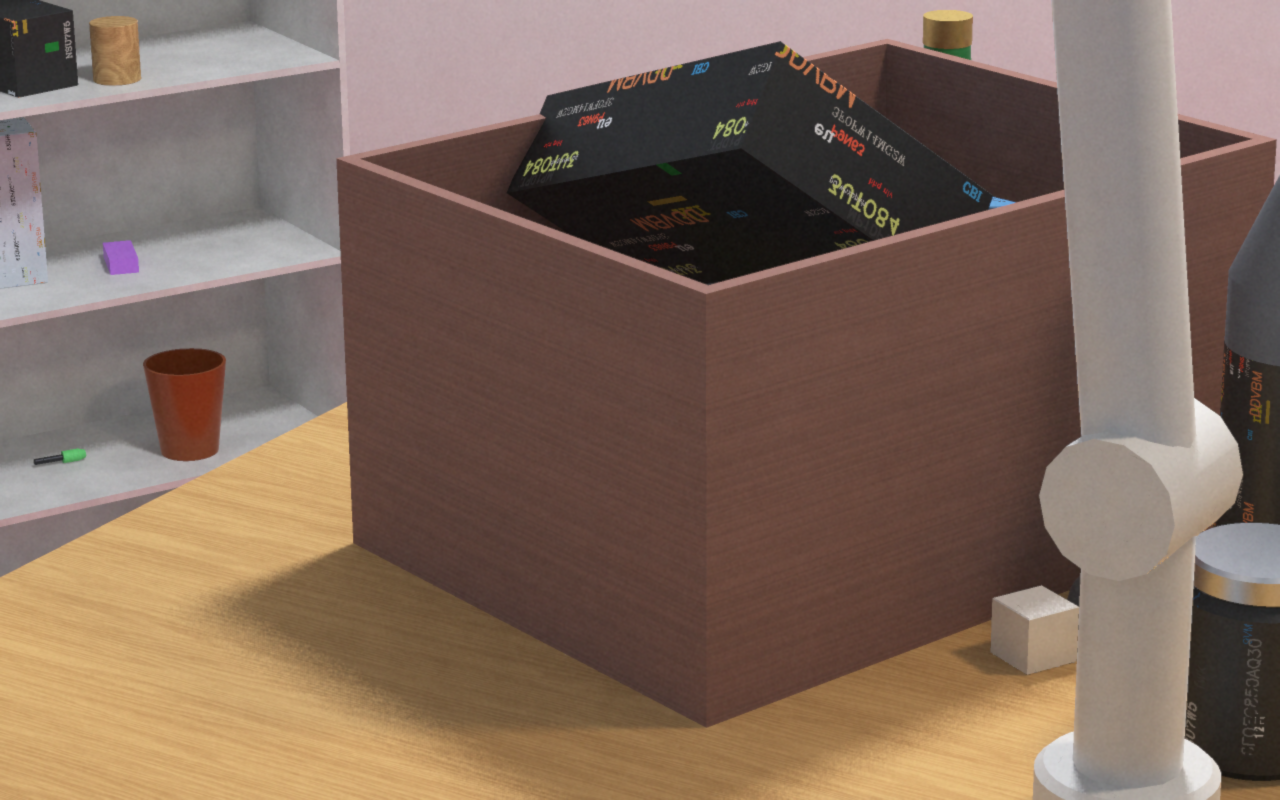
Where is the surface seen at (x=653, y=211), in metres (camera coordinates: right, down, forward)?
(0.007, -0.100, 1.655)

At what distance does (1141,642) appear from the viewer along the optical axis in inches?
52.71

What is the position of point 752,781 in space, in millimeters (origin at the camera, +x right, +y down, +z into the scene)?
(52, 177, 1447)

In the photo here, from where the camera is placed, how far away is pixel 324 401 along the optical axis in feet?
10.786

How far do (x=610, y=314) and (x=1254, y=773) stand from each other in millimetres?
369

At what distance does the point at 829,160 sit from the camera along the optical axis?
157.1 cm

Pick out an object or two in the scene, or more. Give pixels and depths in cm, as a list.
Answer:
- box [733,167]: 156.2 cm

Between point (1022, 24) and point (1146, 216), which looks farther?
point (1022, 24)

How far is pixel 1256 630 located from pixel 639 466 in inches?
11.83

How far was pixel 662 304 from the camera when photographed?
1451 millimetres

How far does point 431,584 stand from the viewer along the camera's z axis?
166.4 centimetres

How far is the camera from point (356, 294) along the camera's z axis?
1.657 m

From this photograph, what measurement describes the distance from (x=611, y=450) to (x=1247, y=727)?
1.077ft

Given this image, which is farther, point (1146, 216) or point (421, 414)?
point (421, 414)

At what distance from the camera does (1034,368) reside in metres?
1.584

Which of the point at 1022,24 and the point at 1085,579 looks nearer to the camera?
the point at 1085,579

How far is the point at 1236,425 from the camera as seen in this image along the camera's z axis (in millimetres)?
1560

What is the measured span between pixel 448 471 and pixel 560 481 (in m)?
0.098
